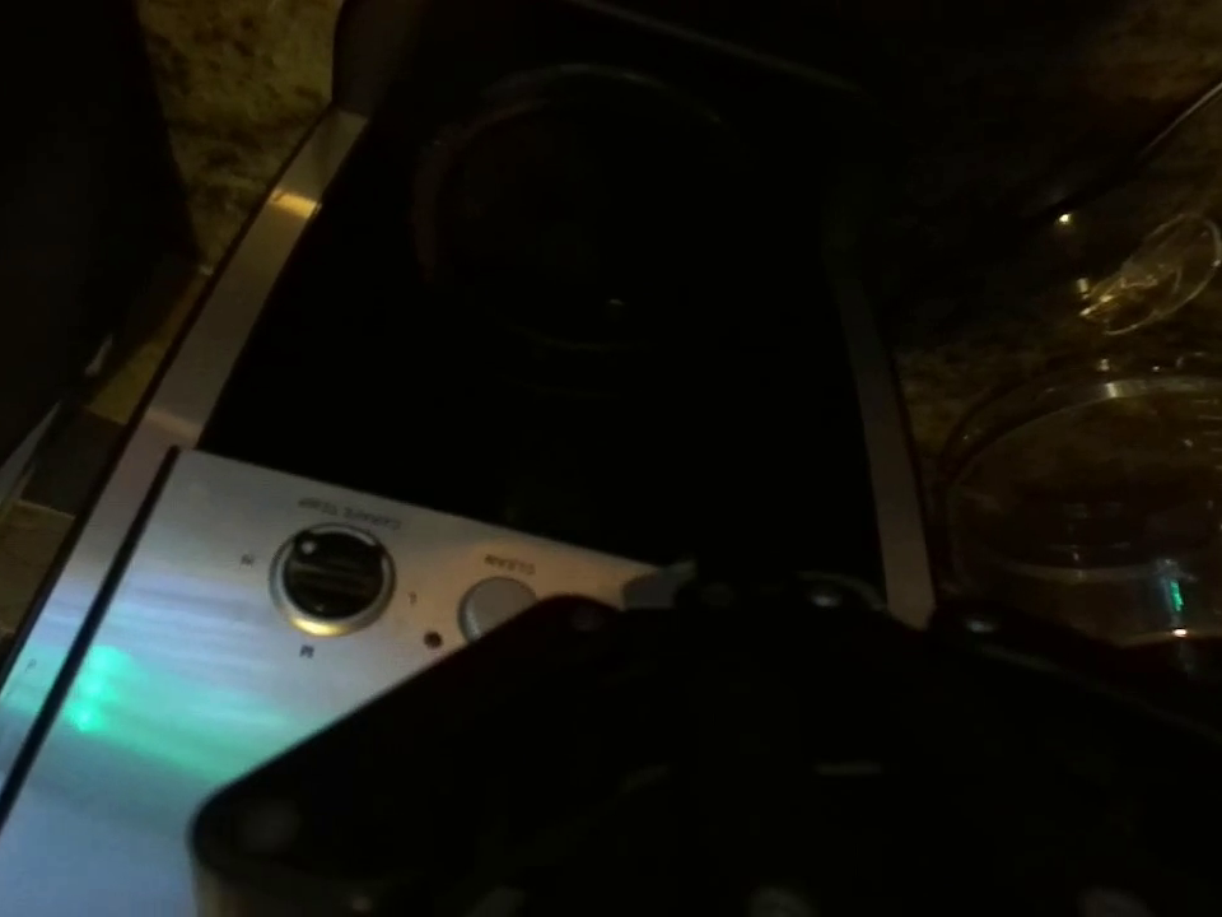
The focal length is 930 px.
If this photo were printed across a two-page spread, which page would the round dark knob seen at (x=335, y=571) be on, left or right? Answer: left
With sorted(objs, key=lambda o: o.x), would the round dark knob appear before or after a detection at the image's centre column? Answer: before
